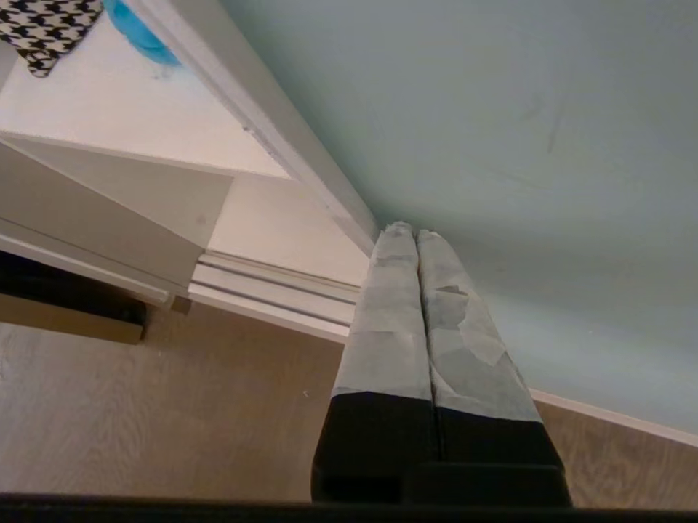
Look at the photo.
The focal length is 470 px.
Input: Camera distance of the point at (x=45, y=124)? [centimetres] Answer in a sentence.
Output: The distance from the camera to the point at (x=45, y=124) comes out to 55.0 centimeters.
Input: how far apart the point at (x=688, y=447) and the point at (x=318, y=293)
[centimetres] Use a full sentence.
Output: The point at (x=688, y=447) and the point at (x=318, y=293) sit about 68.4 centimeters from each other.
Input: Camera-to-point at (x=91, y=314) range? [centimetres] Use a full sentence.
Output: In this image, the depth of the point at (x=91, y=314) is roughly 95.0 centimeters.
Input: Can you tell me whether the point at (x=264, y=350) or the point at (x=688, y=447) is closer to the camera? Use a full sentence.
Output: Between the point at (x=264, y=350) and the point at (x=688, y=447), the one closer to the camera is the point at (x=688, y=447).
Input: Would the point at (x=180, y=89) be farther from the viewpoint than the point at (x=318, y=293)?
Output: No
